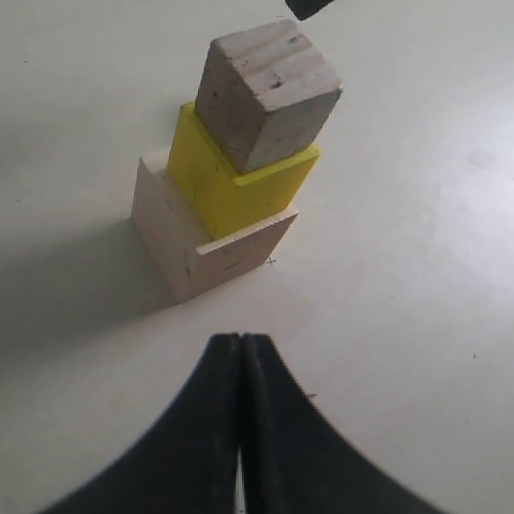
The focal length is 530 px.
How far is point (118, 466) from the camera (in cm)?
6.8
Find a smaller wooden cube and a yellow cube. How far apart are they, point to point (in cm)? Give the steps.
Smaller wooden cube: at (269, 93), depth: about 24.2 cm
Yellow cube: at (228, 200), depth: about 28.5 cm
Difference across the image: about 5.0 cm
Depth difference = 28.5 - 24.2 = 4.3 cm
Distance = sqrt(difference across the image^2 + depth difference^2) = sqrt(5.0^2 + 4.3^2) = 6.6 cm
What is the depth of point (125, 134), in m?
0.44
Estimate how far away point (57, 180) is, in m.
0.40
